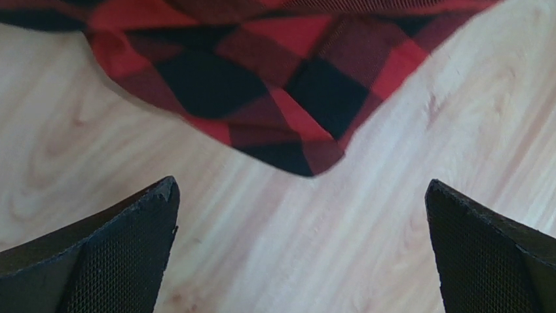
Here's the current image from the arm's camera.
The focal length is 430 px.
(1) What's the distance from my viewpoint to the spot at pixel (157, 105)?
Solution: That's 23.0 centimetres.
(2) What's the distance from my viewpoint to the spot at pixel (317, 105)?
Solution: That's 23.4 centimetres.
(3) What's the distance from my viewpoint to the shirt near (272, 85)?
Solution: That's 23.1 centimetres.
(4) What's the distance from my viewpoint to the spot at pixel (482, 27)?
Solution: That's 27.8 centimetres.
